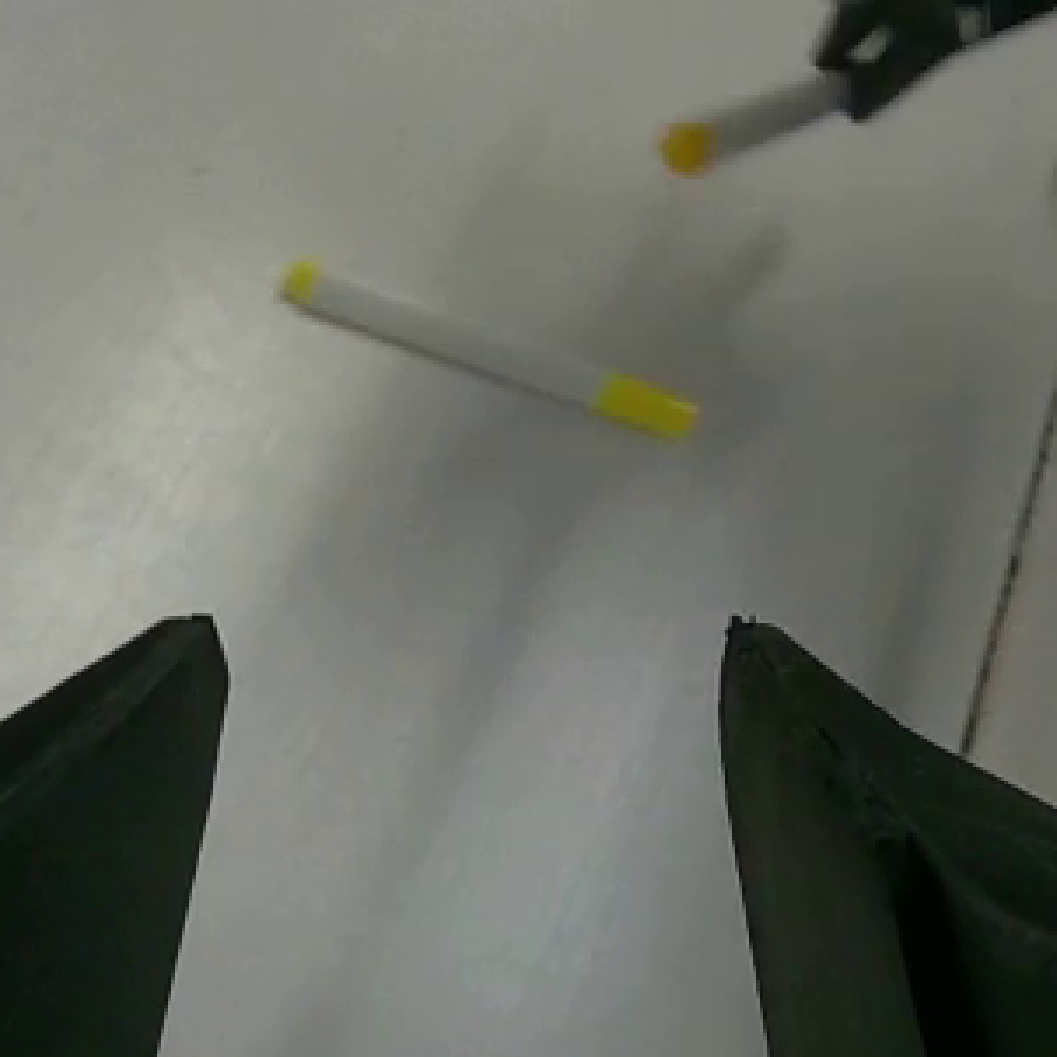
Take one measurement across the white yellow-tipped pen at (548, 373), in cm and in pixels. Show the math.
Physical size ≈ 12.3 cm
Opposite edges: (286, 279), (694, 426)
Apparent size = √((694 - 286)² + (426 - 279)²) = 434 px
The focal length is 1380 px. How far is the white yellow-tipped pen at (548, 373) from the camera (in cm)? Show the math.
Depth = focal length · physical size / apparent size = 1380 · 12.3 / 434 = 39.1 cm
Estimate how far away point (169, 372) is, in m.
0.35
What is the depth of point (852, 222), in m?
0.46
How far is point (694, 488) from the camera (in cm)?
39.8
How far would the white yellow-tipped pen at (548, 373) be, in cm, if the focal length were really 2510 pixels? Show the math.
Depth = focal length · physical size / apparent size = 2510 · 12.3 / 434 = 71.1 cm
